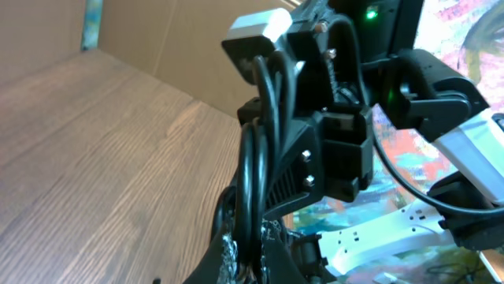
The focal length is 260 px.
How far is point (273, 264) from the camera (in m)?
0.063
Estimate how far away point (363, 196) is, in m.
1.152
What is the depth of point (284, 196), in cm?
17.0
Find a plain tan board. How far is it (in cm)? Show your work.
Location: (135, 20)
Opposite edges: (101, 16), (164, 37)
Size in the image = sqrt((164 - 101)**2 + (37 - 16)**2) = 66 px
Real size ~ 21.2 cm
Depth = focal length * real size / size in the image = 260 * 21.2 / 66 = 83.5 cm
